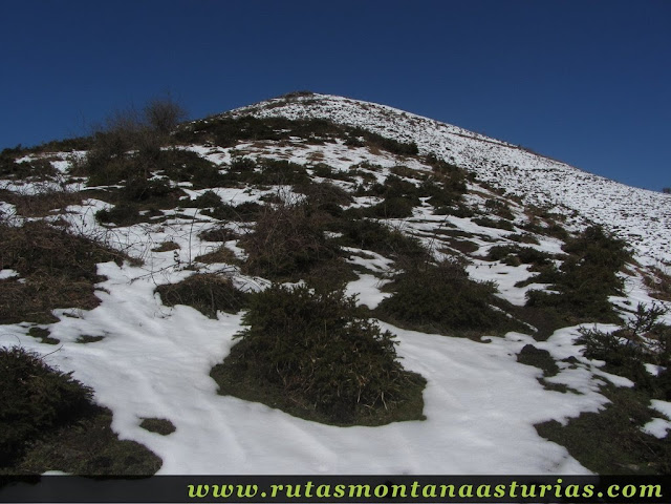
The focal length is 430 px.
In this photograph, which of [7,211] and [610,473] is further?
[7,211]

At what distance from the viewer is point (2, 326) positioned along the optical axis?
4.12m

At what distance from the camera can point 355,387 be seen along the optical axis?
3.56 m

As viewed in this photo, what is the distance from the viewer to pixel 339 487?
2658 millimetres

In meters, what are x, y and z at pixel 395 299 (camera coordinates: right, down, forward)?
(0.78, 0.62, 5.54)

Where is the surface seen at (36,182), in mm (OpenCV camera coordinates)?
(-7112, -1656, 10195)

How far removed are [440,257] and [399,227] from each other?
160 cm

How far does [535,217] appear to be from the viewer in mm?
13750

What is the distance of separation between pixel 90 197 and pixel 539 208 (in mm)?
14164

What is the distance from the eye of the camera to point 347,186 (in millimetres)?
12500

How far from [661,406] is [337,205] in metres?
7.11

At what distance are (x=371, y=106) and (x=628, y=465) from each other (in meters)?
36.0

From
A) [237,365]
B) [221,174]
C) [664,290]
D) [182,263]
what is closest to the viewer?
[237,365]

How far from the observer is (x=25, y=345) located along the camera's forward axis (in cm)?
379

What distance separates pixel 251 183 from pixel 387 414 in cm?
898

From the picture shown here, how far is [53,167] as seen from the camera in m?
12.5

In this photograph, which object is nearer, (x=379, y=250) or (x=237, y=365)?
(x=237, y=365)

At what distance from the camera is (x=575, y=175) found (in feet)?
79.4

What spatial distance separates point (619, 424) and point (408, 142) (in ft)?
73.5

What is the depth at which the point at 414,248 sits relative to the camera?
761 cm

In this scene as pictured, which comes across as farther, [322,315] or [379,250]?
[379,250]

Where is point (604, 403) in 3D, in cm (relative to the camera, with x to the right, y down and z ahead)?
(236, 133, 377)

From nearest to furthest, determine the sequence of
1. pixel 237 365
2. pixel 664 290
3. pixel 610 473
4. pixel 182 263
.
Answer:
pixel 610 473
pixel 237 365
pixel 182 263
pixel 664 290
